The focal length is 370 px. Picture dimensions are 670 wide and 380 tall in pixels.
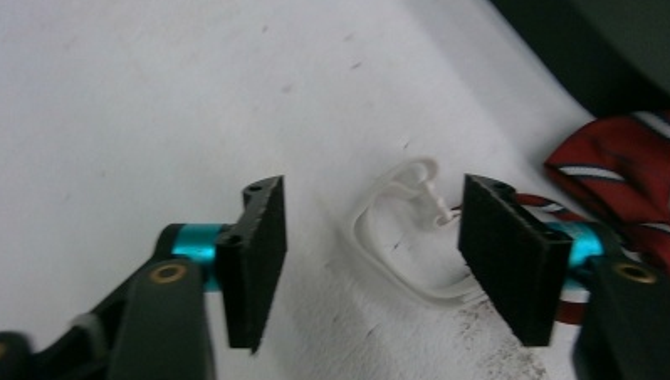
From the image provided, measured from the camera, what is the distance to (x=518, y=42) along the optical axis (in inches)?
6.76

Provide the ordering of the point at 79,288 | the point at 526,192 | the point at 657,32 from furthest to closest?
the point at 657,32, the point at 526,192, the point at 79,288

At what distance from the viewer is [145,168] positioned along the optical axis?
5.67 inches

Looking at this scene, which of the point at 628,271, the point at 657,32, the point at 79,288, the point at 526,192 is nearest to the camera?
the point at 628,271

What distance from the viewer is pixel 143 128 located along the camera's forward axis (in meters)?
0.15

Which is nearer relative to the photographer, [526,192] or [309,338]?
[309,338]

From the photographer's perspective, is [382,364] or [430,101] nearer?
[382,364]

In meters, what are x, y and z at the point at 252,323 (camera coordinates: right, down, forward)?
(-0.017, 0.027, 0.074)

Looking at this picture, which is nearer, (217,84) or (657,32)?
(217,84)

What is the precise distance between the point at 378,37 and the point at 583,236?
12.5cm

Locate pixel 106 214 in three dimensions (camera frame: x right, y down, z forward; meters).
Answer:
(-0.087, 0.009, 0.138)

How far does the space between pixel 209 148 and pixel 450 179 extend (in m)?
0.10

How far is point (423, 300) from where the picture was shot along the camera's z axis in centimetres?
13.2

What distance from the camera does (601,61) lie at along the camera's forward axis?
0.14m

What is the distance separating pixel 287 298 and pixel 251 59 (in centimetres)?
10.2

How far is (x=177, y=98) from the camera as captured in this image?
152 millimetres

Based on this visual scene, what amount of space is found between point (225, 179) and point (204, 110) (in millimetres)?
32

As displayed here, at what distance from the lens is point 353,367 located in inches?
5.15

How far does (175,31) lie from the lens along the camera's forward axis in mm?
161

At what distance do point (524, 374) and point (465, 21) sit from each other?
0.15 metres

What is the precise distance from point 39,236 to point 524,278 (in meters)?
0.16

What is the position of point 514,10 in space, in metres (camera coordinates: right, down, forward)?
(0.082, -0.082, 0.166)

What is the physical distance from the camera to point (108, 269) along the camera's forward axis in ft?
0.44
